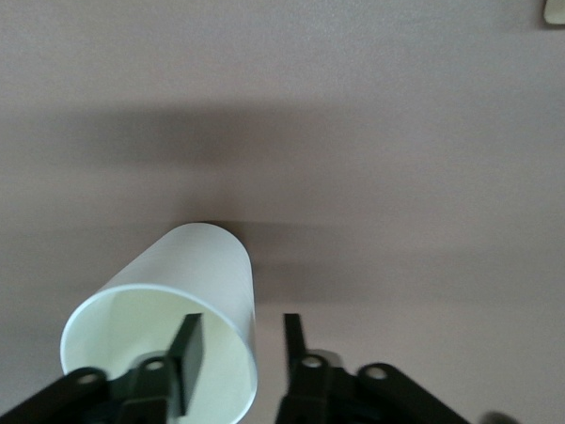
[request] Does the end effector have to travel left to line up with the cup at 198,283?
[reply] yes
